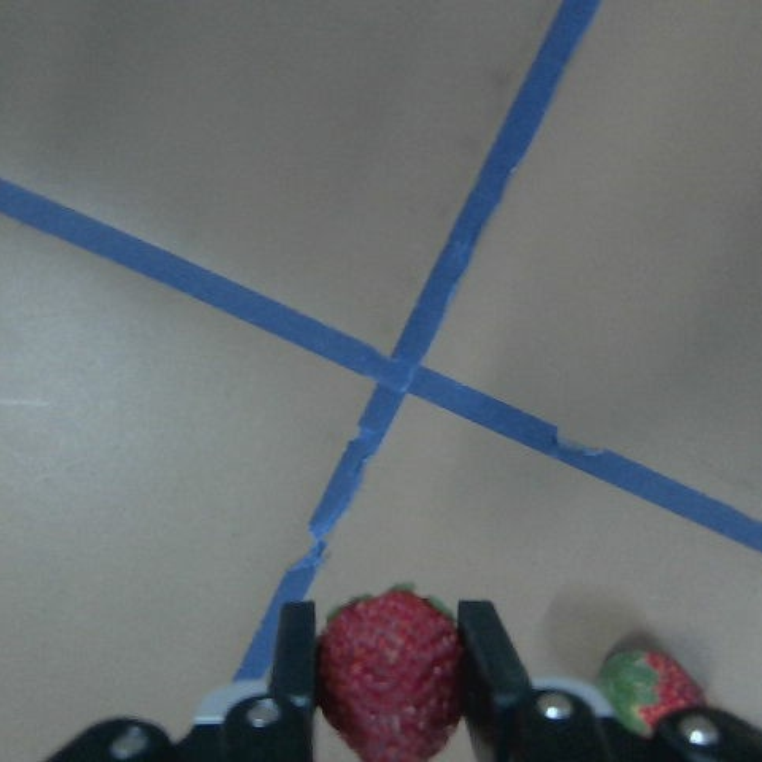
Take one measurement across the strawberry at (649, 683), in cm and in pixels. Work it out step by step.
Physical span ≈ 2.5 cm
Edge pixels: (613, 706), (679, 666)
Span in pixels = √((679 − 613)² + (706 − 666)²) = 77 px
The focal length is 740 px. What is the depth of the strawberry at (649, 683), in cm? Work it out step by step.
Depth = focal length × physical span ÷ span in pixels = 740 × 2.5 ÷ 77 = 24.0 cm
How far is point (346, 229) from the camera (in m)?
0.22
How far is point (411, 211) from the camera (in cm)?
22.0
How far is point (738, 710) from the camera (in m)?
0.26
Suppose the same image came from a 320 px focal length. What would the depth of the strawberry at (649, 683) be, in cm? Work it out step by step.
Depth = focal length × physical span ÷ span in pixels = 320 × 2.5 ÷ 77 = 10.4 cm
